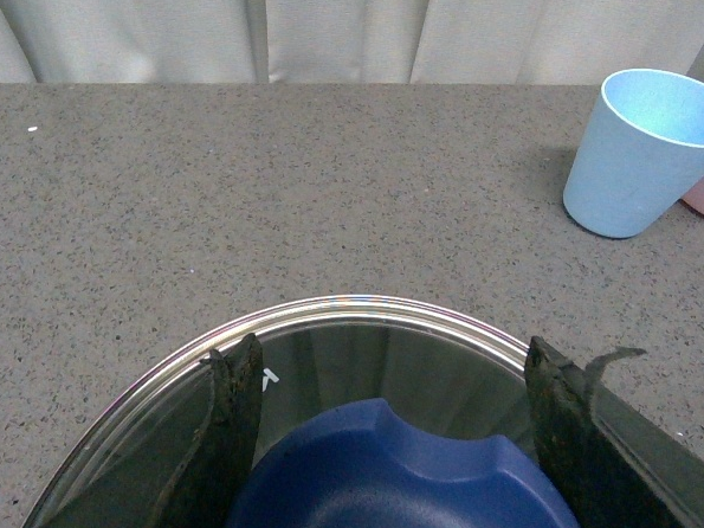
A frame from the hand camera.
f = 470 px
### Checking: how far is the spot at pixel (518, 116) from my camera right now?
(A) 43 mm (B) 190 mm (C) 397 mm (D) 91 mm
(C) 397 mm

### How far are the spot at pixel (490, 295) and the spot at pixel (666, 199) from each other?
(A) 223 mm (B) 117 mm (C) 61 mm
(B) 117 mm

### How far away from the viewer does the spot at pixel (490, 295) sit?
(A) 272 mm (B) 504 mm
(A) 272 mm

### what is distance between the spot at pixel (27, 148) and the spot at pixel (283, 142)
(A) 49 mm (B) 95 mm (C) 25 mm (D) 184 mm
(D) 184 mm

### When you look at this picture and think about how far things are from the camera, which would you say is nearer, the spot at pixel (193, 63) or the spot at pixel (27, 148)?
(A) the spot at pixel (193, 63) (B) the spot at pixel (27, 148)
(B) the spot at pixel (27, 148)

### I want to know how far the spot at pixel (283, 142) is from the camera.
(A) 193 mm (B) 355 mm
(B) 355 mm

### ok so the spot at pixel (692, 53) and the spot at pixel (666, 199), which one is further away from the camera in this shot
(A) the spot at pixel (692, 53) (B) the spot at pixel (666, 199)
(A) the spot at pixel (692, 53)

